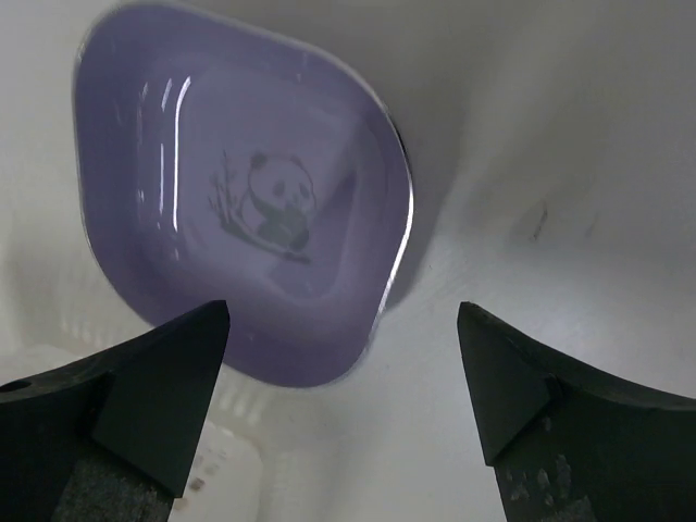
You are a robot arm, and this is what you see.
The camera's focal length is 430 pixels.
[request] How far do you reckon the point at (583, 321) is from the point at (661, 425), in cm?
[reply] Close to 12.8 cm.
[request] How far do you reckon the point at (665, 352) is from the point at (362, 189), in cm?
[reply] Close to 13.1 cm.
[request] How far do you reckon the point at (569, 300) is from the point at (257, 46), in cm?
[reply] Close to 15.7 cm.
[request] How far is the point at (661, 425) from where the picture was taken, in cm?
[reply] Looks like 4.9 cm.
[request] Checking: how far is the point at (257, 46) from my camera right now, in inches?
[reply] About 6.6 in.
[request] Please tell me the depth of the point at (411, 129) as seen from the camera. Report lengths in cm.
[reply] Around 16.0 cm.
